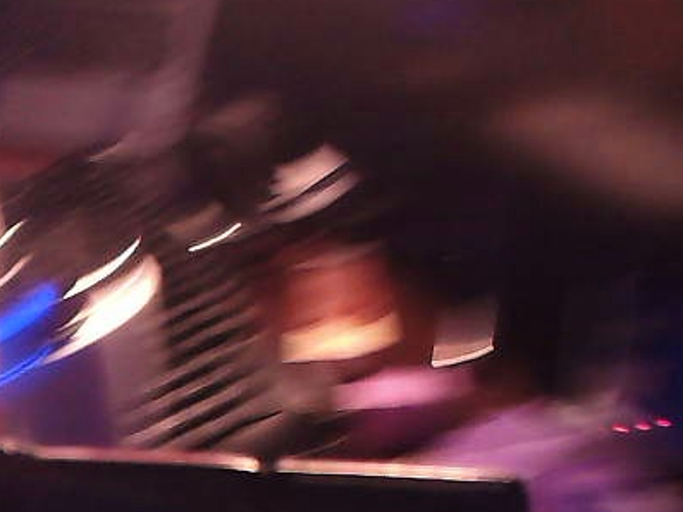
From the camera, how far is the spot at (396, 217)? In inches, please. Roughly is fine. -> about 28 inches
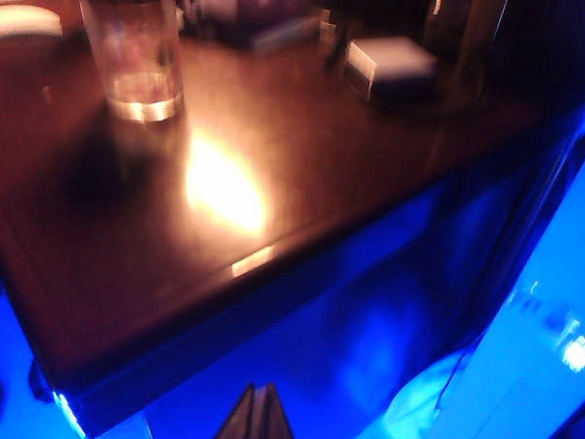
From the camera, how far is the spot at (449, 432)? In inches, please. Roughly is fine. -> about 24 inches
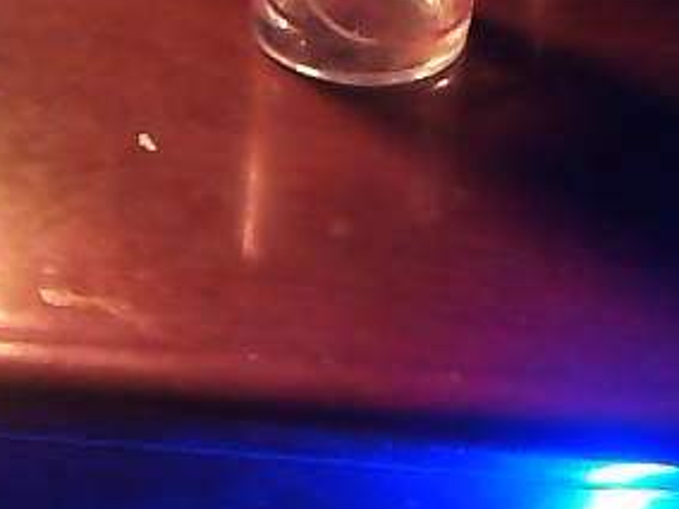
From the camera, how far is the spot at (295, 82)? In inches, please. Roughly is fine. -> about 14 inches
